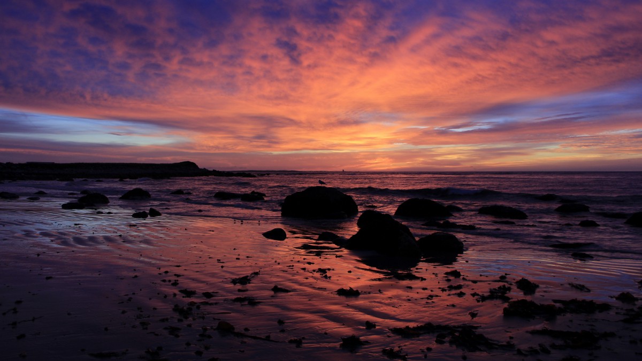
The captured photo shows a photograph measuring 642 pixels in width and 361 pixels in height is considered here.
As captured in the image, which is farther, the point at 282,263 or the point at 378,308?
the point at 282,263

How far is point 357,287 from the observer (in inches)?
268

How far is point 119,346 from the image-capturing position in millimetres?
4172

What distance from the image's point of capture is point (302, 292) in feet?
21.0

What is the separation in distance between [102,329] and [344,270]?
15.8 ft

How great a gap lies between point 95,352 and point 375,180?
251 ft

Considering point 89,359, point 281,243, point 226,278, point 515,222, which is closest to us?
point 89,359

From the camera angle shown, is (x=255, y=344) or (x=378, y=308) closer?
(x=255, y=344)

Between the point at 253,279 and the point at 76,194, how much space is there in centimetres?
2927

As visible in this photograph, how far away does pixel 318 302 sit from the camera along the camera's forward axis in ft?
19.3

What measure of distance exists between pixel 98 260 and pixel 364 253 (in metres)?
6.46

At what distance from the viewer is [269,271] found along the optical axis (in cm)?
783

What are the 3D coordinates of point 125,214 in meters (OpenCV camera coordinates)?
(-9.05, 1.58, 17.02)

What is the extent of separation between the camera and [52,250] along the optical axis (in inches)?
349

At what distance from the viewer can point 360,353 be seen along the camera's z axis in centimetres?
418

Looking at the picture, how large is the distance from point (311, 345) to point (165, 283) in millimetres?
3516

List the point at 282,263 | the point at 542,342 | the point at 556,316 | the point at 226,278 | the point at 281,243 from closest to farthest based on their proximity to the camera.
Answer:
the point at 542,342 < the point at 556,316 < the point at 226,278 < the point at 282,263 < the point at 281,243

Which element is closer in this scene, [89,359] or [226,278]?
[89,359]

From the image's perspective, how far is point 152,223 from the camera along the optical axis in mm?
14453

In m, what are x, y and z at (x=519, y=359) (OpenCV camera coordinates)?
(2.23, 2.02, 4.14)

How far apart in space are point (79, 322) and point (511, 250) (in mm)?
10669

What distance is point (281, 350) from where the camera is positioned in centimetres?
420

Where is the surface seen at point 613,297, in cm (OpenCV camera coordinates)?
(504, 202, 634)
